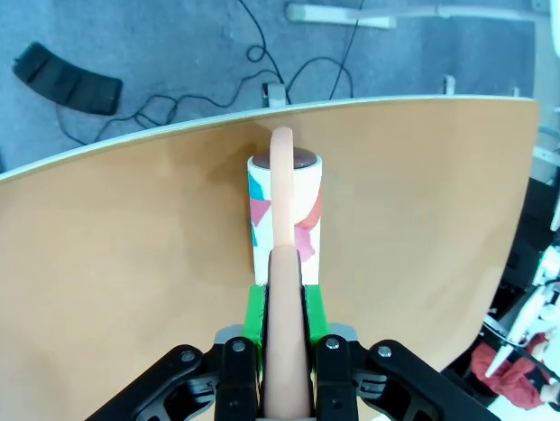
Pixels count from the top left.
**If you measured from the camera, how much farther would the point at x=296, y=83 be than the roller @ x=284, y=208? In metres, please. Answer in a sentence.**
The point at x=296, y=83 sits deeper in the scene than the roller @ x=284, y=208, by 0.950 m.

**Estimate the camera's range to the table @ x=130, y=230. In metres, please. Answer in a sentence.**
Judging by eye, the table @ x=130, y=230 is 0.184 m from the camera.

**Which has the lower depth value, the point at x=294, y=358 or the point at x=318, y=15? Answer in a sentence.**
Comparing the point at x=294, y=358 and the point at x=318, y=15, the smaller distance from the camera belongs to the point at x=294, y=358.

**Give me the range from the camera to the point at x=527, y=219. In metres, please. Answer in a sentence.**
Judging by eye, the point at x=527, y=219 is 1.322 m from the camera.

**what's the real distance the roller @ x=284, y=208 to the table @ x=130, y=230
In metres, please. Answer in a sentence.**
The table @ x=130, y=230 lies at a distance from the roller @ x=284, y=208 of about 0.098 m.

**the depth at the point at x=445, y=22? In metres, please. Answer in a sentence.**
The point at x=445, y=22 has a depth from the camera of 1.353 m.

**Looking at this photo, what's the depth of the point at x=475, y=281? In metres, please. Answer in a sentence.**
Judging by eye, the point at x=475, y=281 is 0.510 m from the camera.

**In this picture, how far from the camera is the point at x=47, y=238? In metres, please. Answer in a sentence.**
The point at x=47, y=238 sits 0.157 m from the camera.

